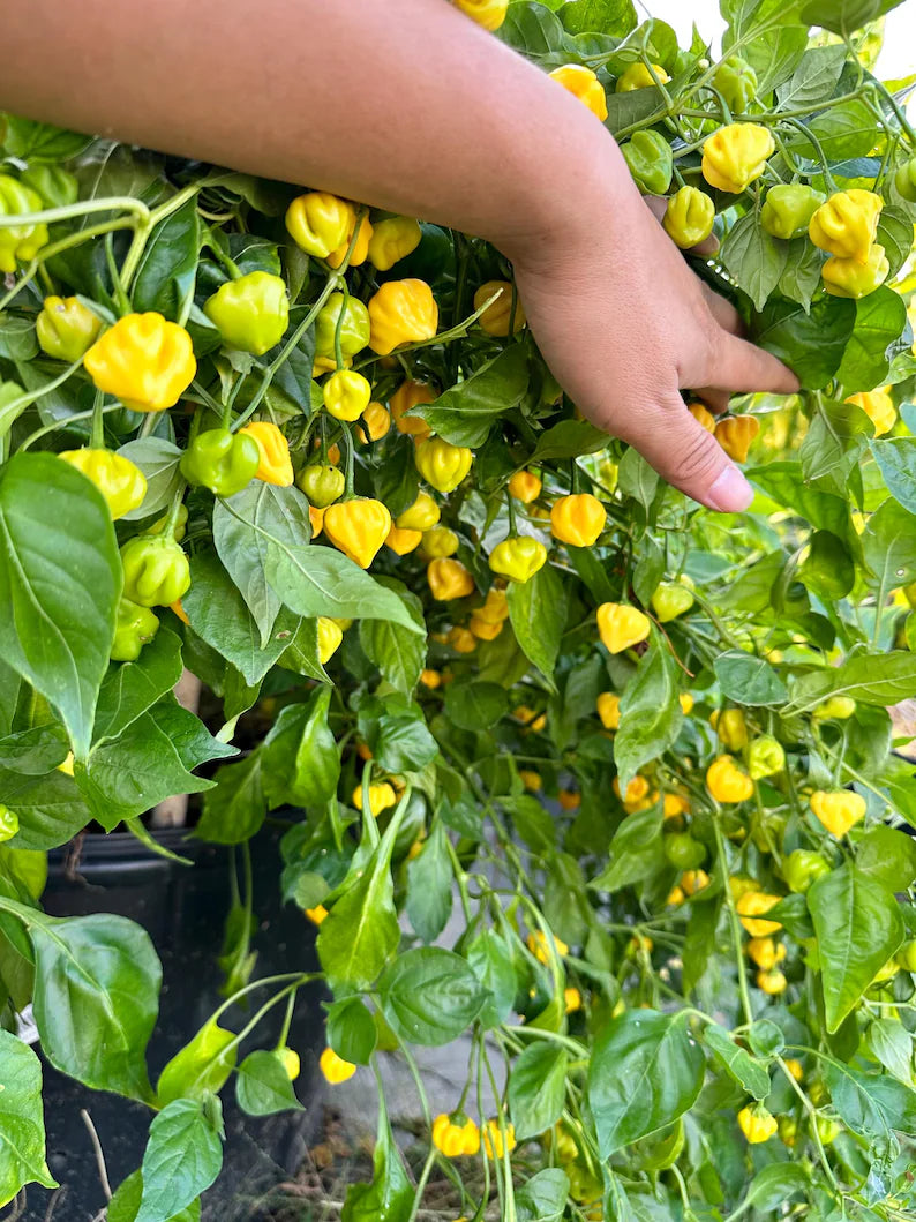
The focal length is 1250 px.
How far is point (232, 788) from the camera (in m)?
0.858
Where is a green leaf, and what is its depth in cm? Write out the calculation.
Pixel: (96, 998)
Edges: (79, 917), (120, 1094)
Span in the image = sqrt((120 - 79)^2 + (1094 - 917)^2) = 182 px
Actual span ≈ 9.0 cm
Depth = focal length * actual span / span in the image = 1250 * 9.0 / 182 = 61.8 cm
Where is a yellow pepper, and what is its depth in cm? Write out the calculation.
Pixel: (143, 361)
Edges: (83, 359), (195, 365)
Span in the image = sqrt((195 - 83)^2 + (365 - 359)^2) = 112 px
Actual span ≈ 4.1 cm
Depth = focal length * actual span / span in the image = 1250 * 4.1 / 112 = 45.8 cm
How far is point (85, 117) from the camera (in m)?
0.455
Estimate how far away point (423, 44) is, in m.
0.478
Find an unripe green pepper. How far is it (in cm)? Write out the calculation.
Pixel: (250, 312)
Edges: (219, 330), (286, 291)
Span in the image = sqrt((286 - 219)^2 + (330 - 291)^2) = 78 px
Actual span ≈ 3.0 cm
Depth = focal length * actual span / span in the image = 1250 * 3.0 / 78 = 48.1 cm
